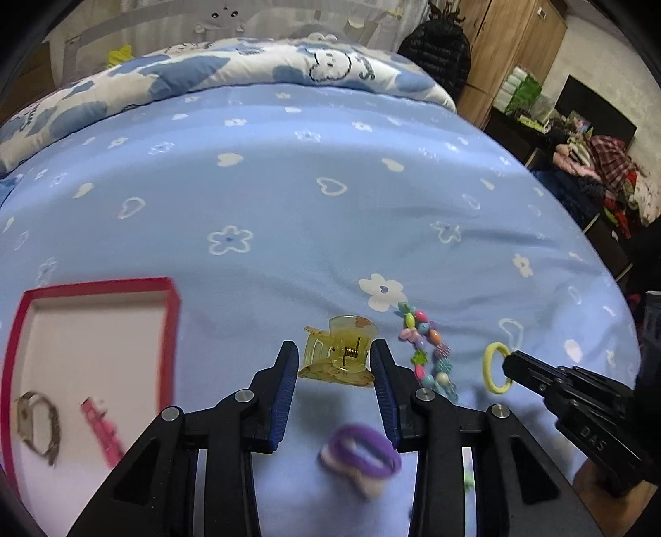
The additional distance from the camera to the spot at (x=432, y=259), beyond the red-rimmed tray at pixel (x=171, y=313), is 8.5 cm.
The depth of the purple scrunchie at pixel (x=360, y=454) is 12.2 cm.
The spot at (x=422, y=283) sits 20.7 cm from the camera.
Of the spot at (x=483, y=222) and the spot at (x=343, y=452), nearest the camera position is the spot at (x=343, y=452).
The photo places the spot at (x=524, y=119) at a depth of 111.3 cm.
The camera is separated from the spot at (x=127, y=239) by 17.5 cm.
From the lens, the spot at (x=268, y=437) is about 6.4 cm away.
